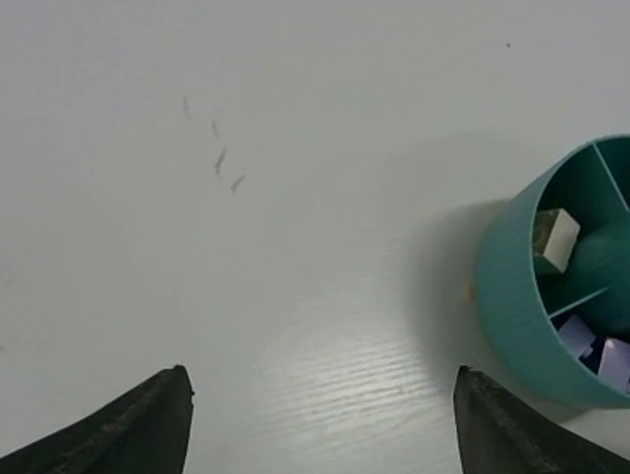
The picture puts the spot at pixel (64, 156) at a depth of 394 millimeters.
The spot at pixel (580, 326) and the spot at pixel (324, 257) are 156 millimeters apart.
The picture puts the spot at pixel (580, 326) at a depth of 358 millimeters.
